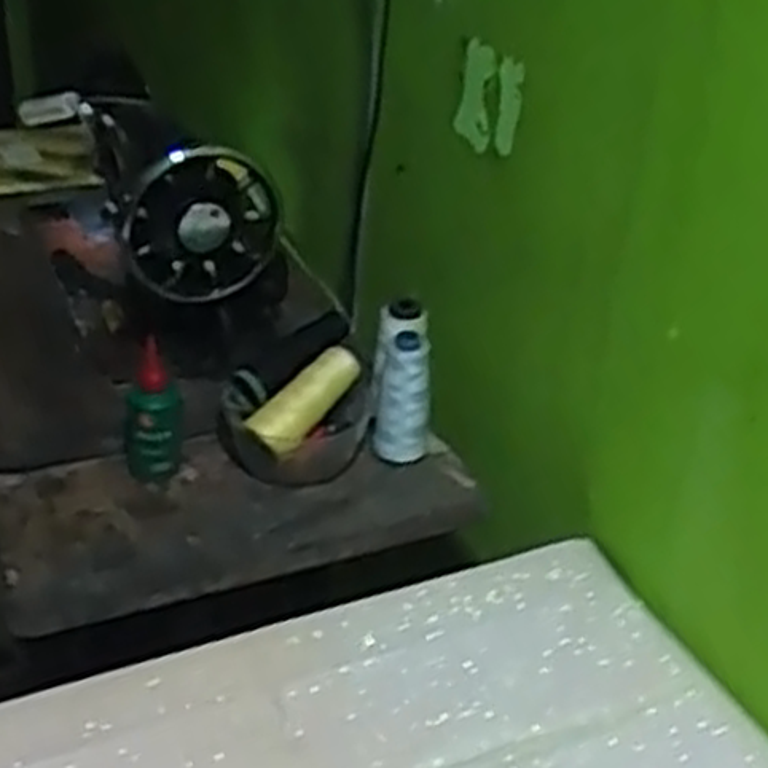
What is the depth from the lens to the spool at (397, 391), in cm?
102.7
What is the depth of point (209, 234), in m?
0.999
